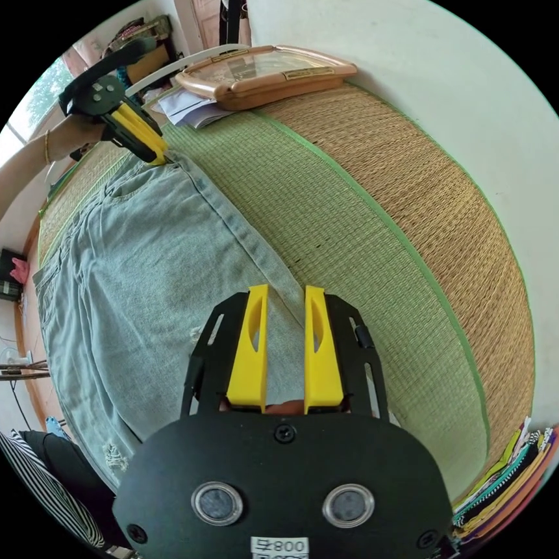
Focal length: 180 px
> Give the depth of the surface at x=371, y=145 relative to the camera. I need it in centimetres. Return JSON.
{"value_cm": 26.5}
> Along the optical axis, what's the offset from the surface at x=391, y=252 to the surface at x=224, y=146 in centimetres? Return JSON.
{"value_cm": 5.8}
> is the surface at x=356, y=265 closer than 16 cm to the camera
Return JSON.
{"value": false}
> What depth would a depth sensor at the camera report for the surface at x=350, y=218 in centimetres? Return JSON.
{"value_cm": 23.8}
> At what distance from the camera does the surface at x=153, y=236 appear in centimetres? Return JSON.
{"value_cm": 23.9}
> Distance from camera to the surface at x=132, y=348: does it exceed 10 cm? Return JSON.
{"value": true}
